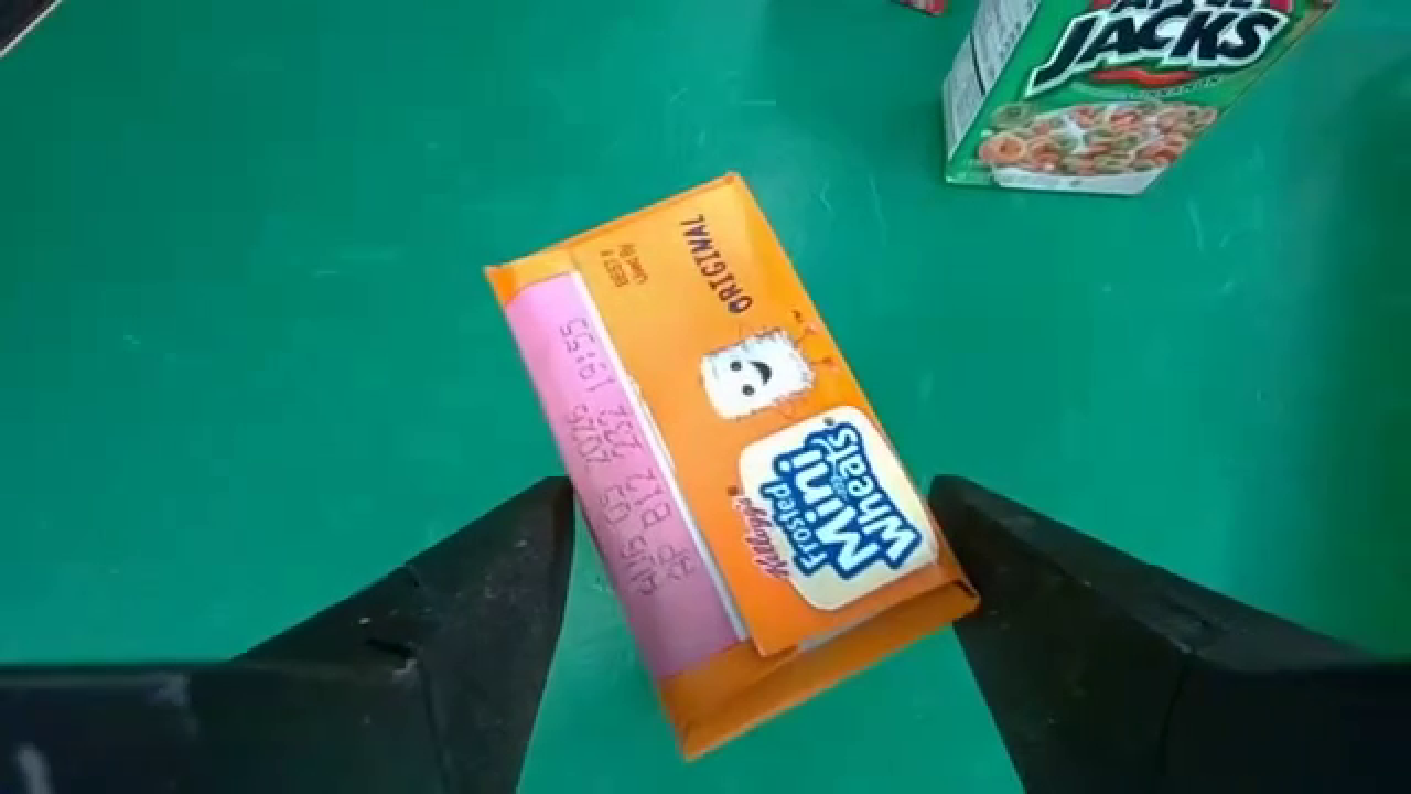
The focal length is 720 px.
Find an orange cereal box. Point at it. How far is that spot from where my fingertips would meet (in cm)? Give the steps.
Where the fingertips would meet: pixel (768, 517), depth: about 10.9 cm
Orange cereal box: pixel (728, 475), depth: about 9.0 cm
Ahead = object depth - fingertip depth = 9.0 - 10.9 = -1.9 cm
Right of the fingertips: about -0.7 cm
Down from the fingertips: about -0.8 cm
Distance = sqrt(ahead^2 + right^2 + down^2) = sqrt((-1.9)^2 + (-0.7)^2 + (-0.8)^2) = 2.2 cm
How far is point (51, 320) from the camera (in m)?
0.231
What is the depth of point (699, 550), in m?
0.087
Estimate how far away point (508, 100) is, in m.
0.269
